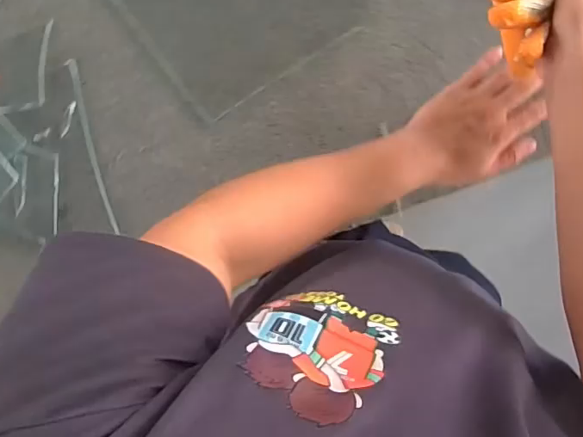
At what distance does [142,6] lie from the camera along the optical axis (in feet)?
1.77

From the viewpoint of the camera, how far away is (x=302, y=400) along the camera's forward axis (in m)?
0.23

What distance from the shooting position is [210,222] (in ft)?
1.26

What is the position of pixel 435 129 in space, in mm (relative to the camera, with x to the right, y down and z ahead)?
(136, -83, 484)

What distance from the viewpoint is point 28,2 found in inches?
21.34

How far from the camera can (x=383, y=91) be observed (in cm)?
55.4

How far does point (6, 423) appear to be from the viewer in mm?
164

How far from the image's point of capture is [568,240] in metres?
0.37

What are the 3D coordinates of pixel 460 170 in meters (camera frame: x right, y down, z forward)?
(0.163, -0.044, 0.492)

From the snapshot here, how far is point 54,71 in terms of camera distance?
0.56 m

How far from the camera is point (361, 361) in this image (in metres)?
0.27

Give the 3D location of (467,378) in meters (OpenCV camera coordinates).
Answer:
(0.102, 0.098, 0.294)
